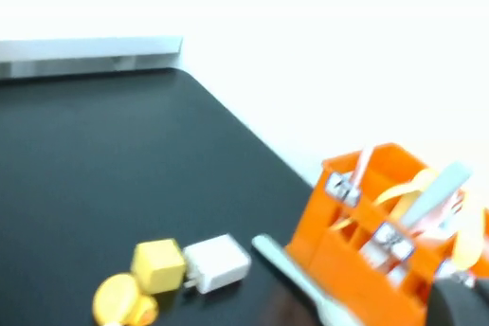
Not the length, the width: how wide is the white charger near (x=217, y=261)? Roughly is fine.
Probably around 0.07 m.
